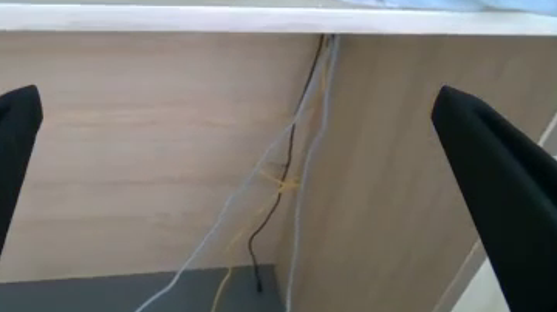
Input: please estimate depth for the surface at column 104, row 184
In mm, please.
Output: approximately 936 millimeters
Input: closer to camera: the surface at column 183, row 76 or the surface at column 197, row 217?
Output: the surface at column 183, row 76
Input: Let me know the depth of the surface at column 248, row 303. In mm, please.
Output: approximately 1130 millimeters
